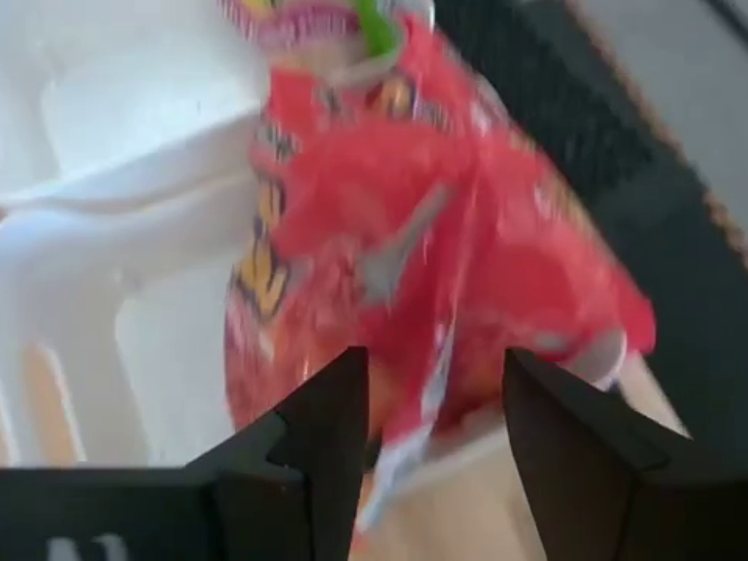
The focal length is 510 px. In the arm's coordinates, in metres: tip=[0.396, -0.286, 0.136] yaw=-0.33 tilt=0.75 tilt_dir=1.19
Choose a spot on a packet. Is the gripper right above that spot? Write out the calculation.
Packet: pixel (424, 391)
Where the gripper would land: (425, 397)
Gap right in the image ≈ 0.000 m
Gap up in the image ≈ 0.002 m
Image right, in the arm's axes = (cos(yaw), sin(yaw)) = (cos(-0.33), sin(-0.33)) = (0.946, -0.324)
Image up, in the arm's axes = (-sin(yaw), cos(yaw)) = (0.324, 0.946)
Move = gap right × image right + gap up × image up = 0.000 × (0.946, -0.324) + 0.002 × (0.324, 0.946) = (0.001, 0.002) m
New position = tip + move = (0.396, -0.286) + (0.001, 0.002) = (0.397, -0.284) m
Length of the move = √(0.001² + 0.002²) = 0.002 m
Lined up (within 0.02 m)? 0.002 < 0.02, so yes
